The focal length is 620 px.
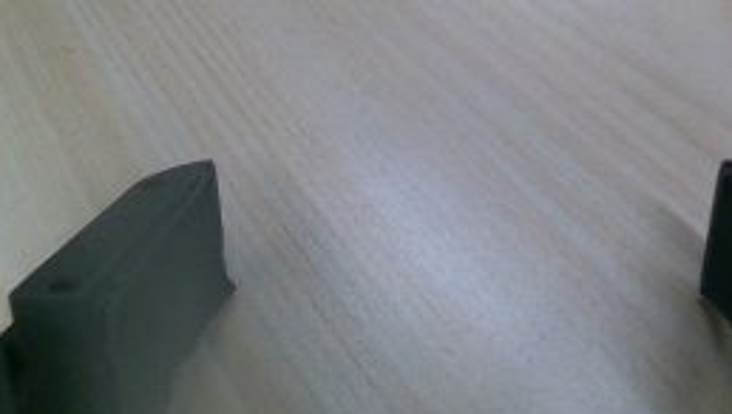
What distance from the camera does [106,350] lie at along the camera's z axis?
6.3cm

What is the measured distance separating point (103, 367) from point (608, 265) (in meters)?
0.077

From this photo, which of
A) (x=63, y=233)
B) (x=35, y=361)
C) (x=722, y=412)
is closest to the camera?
(x=35, y=361)

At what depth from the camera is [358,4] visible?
13.0cm

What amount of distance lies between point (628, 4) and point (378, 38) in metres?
0.054

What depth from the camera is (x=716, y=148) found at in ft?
0.360

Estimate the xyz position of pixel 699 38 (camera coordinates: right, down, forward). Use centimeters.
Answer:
(6.9, -3.5, 12.0)

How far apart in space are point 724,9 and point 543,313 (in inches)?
3.11

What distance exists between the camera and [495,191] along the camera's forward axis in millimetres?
109

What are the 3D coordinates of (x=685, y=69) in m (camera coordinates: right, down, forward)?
(0.064, -0.028, 0.117)

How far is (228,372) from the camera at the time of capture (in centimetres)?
10.0

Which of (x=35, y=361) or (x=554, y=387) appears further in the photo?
(x=554, y=387)

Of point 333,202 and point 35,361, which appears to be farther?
point 333,202

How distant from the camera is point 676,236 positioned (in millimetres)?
103

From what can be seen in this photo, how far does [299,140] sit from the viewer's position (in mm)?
117

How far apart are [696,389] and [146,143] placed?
0.339ft

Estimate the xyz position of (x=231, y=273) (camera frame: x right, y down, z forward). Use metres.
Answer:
(-0.022, 0.011, 0.106)

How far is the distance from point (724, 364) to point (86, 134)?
11.8cm

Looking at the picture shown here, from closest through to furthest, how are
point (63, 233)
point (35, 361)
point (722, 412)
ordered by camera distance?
1. point (35, 361)
2. point (722, 412)
3. point (63, 233)

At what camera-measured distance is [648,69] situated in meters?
0.118

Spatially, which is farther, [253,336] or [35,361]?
[253,336]

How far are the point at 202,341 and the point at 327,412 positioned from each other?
0.023 m

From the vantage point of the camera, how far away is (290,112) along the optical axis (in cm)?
11.9
